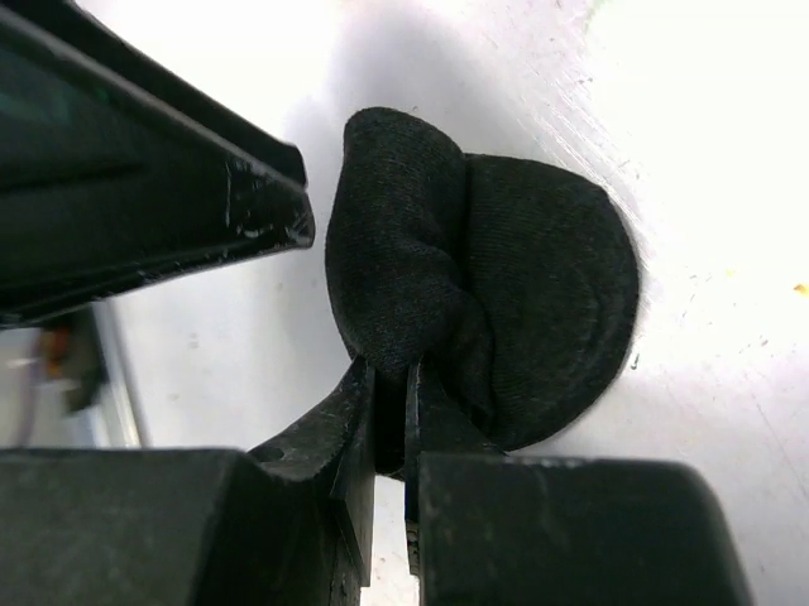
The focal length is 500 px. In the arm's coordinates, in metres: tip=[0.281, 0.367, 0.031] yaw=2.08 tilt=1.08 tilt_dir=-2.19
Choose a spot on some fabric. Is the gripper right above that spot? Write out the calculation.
Fabric: at (484, 264)
Where the gripper would land: (437, 358)
Offset right in the image ~ 0.024 m
Offset up in the image ~ 0.029 m
Image right, in the arm's axes = (cos(yaw), sin(yaw)) = (cos(2.08), sin(2.08)) = (-0.487, 0.873)
Image up, in the arm's axes = (-sin(yaw), cos(yaw)) = (-0.873, -0.487)
Move = offset right * image right + offset up * image up = 0.024 * (-0.487, 0.873) + 0.029 * (-0.873, -0.487) = (-0.037, 0.007) m
Goal = tip + move = (0.281, 0.367) + (-0.037, 0.007) = (0.244, 0.374) m
Distance to move = sqrt((-0.037)**2 + 0.007**2) = 0.038 m
Lined up (within 0.02 m)? 0.038 >= 0.02, so no
